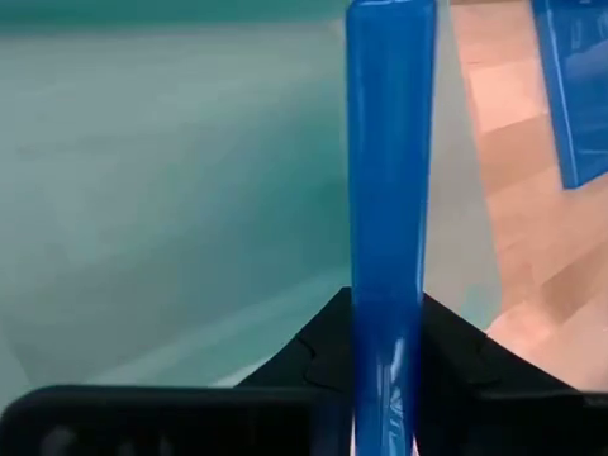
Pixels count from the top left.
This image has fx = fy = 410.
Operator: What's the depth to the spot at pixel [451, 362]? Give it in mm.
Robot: 63 millimetres.
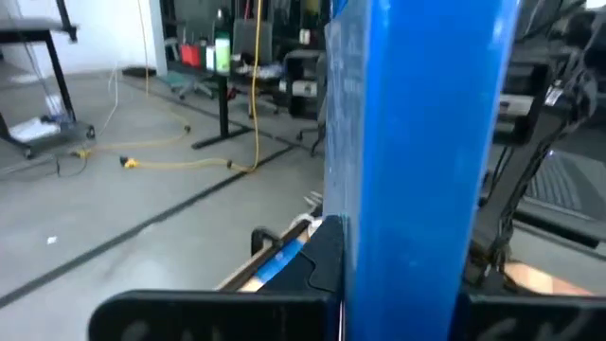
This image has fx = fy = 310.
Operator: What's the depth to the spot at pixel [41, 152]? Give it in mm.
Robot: 2641 millimetres.
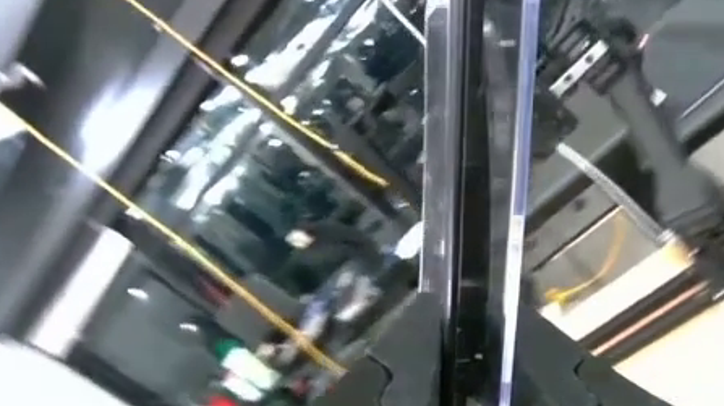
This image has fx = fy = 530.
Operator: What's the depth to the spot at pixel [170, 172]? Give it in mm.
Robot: 4102 millimetres.
